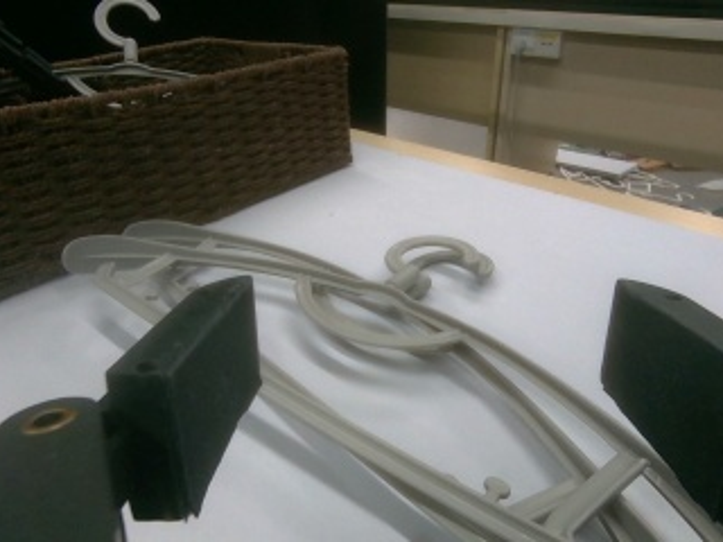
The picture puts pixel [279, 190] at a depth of four hundred ninety-five millimetres.
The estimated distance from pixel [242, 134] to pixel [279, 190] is seventy millimetres.
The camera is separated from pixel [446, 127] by one thousand nine hundred fifty-five millimetres.
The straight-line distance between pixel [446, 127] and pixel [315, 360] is one thousand eight hundred eighteen millimetres.
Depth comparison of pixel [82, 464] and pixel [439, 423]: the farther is pixel [439, 423].
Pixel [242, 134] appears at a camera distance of four hundred forty-four millimetres.
